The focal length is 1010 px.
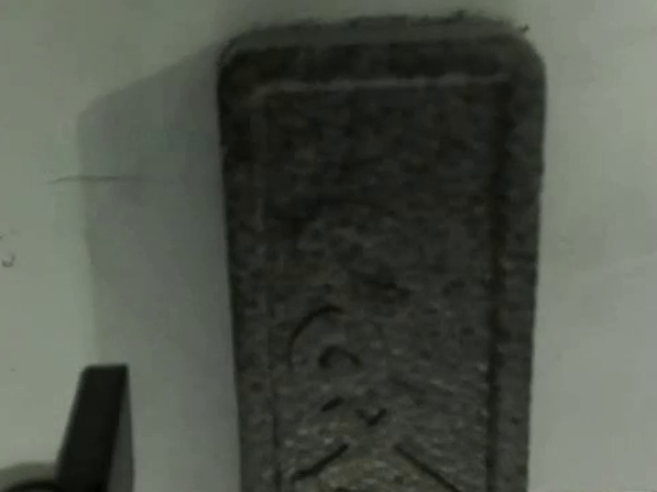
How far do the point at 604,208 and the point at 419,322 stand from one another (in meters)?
0.05

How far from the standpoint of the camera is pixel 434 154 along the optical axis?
152 mm

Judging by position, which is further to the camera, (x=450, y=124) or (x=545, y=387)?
(x=545, y=387)

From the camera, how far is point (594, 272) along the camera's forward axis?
0.19 meters

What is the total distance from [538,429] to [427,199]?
2.80 inches

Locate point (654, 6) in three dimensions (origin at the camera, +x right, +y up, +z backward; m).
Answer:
(0.055, 0.041, -0.181)

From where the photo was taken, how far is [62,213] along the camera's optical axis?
7.55 inches

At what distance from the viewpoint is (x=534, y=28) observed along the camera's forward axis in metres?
0.18

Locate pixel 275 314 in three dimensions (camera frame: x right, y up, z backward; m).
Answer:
(-0.009, -0.011, -0.158)

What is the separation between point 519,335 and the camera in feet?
0.51

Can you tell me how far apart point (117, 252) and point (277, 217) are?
2.01 inches

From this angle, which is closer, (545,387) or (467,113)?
(467,113)

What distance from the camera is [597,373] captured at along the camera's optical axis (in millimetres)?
199

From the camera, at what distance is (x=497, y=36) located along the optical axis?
0.15 meters

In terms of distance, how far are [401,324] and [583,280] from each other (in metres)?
0.05

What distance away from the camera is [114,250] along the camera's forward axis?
19.4cm

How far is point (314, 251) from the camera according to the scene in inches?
6.14

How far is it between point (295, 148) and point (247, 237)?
15 millimetres

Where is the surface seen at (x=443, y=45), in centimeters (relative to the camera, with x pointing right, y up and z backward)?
(1.6, 2.9, -15.1)
